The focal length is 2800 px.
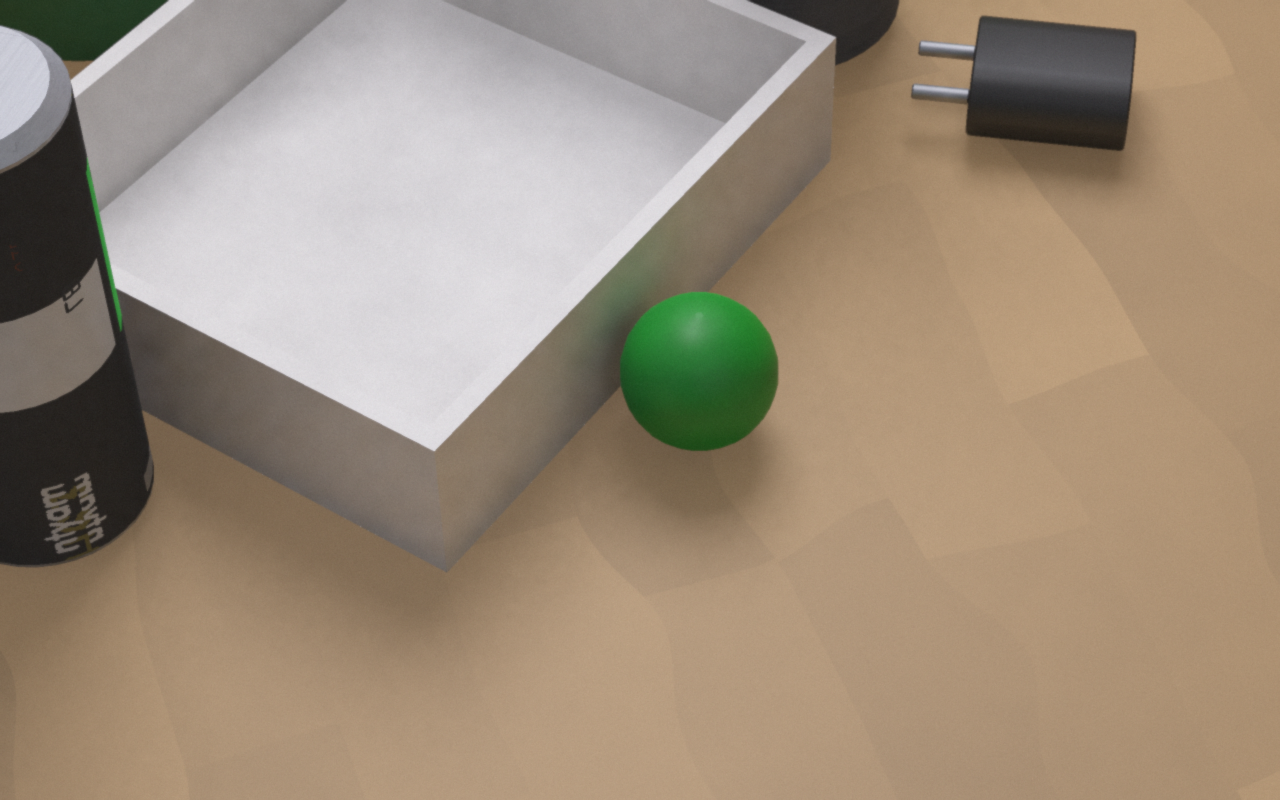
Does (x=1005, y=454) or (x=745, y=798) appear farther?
(x=1005, y=454)

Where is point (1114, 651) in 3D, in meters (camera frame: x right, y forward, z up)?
(0.112, 0.662, -0.060)

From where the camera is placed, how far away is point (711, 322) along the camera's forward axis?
0.683 meters

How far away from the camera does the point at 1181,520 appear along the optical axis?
2.262ft

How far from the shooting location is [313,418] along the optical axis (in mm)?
672

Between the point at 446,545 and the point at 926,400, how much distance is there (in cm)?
13.2

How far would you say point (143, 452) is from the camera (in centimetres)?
68.5

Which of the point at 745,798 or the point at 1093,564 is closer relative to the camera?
the point at 745,798

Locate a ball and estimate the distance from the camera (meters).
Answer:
(699, 371), 0.679 meters

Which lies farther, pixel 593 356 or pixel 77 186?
pixel 593 356

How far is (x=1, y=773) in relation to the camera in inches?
25.33

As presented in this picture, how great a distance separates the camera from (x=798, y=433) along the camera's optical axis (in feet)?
2.334

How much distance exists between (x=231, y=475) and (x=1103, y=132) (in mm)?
256

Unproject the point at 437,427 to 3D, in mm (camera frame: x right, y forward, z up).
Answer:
(-47, 655, -6)

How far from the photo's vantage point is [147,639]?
2.196 feet

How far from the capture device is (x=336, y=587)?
26.74 inches

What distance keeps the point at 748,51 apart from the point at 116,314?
202 mm

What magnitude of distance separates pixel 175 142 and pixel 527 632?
20.1 cm
